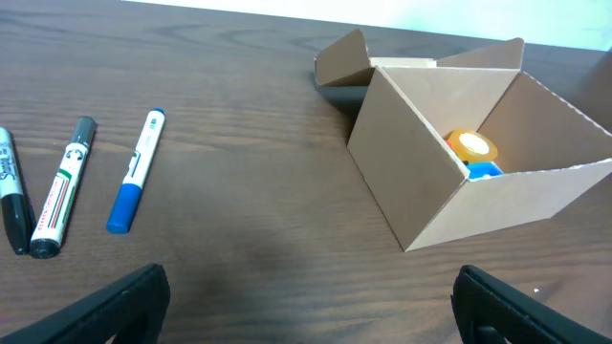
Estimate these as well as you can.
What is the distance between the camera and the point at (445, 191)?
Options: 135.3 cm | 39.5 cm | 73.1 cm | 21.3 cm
21.3 cm
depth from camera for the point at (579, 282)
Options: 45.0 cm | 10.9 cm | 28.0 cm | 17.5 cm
28.0 cm
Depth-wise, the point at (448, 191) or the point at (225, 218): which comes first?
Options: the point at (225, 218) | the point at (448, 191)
the point at (448, 191)
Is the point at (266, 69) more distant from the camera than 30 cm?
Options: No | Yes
Yes
